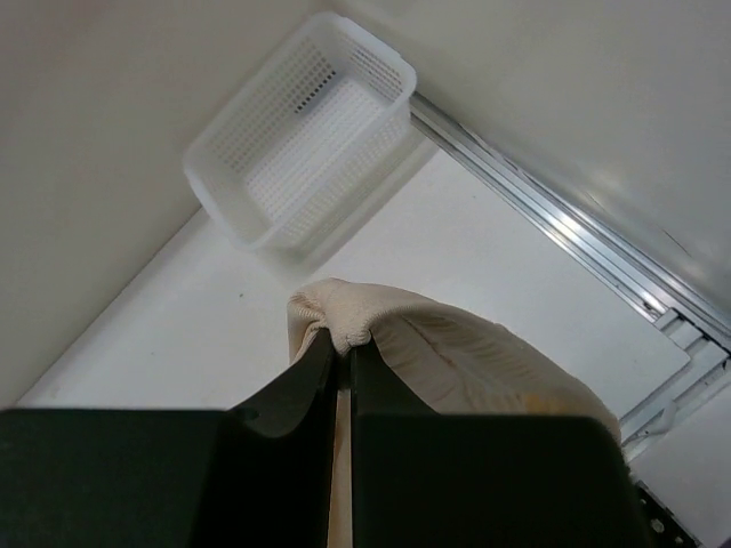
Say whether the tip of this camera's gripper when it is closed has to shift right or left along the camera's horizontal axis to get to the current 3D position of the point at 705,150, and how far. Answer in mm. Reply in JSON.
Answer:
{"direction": "right", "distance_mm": 250}

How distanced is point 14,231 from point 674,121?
82.5 cm

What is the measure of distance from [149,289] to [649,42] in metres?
0.826

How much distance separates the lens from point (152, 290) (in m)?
0.831

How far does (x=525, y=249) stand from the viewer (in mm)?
565

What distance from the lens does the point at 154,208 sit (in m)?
0.781

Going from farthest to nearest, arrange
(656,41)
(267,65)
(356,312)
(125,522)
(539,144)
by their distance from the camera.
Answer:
1. (267,65)
2. (539,144)
3. (656,41)
4. (356,312)
5. (125,522)

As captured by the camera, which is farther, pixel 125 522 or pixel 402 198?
pixel 402 198

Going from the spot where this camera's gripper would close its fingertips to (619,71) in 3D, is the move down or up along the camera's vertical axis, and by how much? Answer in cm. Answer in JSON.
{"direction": "up", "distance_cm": 17.0}

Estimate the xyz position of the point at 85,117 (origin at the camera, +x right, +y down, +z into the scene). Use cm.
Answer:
(-38.8, -22.7, 61.1)

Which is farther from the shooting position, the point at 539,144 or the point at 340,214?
the point at 340,214

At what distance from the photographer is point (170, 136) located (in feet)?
2.315

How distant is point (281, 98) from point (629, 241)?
0.576 m

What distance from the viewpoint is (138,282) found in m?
0.852

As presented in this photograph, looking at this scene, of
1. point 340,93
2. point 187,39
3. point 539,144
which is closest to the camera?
point 539,144

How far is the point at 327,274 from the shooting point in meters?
0.682

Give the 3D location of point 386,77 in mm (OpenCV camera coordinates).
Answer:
(30, -299, 653)

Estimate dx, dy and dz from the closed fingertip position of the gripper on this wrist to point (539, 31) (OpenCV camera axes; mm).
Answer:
(147, -218, 208)

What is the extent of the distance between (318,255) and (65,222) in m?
0.404

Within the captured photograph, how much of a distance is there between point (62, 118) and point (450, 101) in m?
0.533

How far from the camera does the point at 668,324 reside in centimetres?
48.9

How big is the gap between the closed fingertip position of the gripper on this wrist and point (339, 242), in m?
0.545

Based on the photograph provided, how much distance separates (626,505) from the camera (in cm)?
3.0

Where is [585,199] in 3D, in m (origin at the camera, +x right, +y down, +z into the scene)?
(0.264, -0.098, 0.535)

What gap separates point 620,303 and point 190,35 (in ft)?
2.162

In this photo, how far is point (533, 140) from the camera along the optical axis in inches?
20.69
